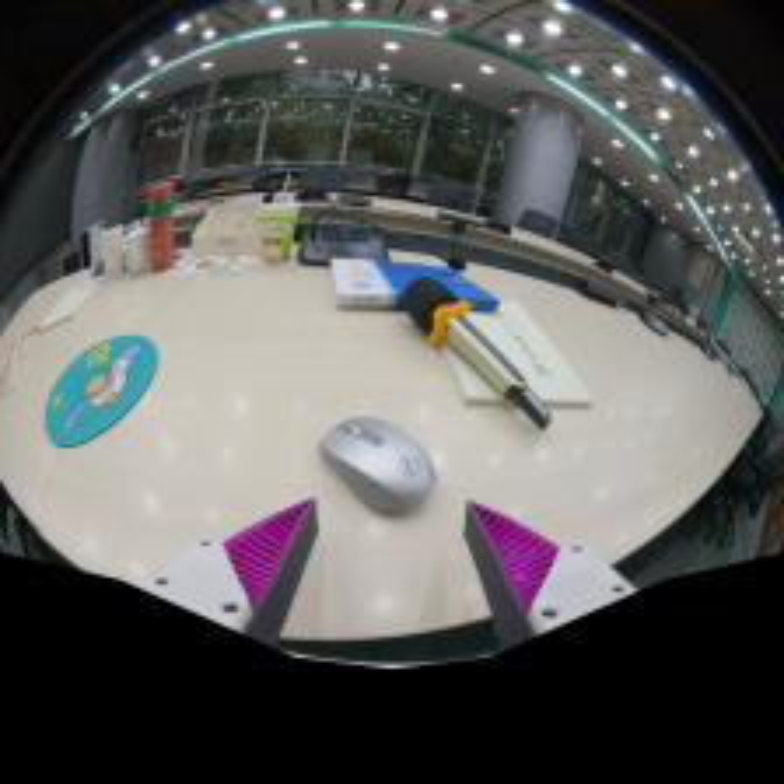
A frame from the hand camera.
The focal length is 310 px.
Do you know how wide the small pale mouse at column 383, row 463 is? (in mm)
I'd estimate 60 mm.
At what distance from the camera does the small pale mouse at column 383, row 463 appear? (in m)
Depth: 0.219 m.
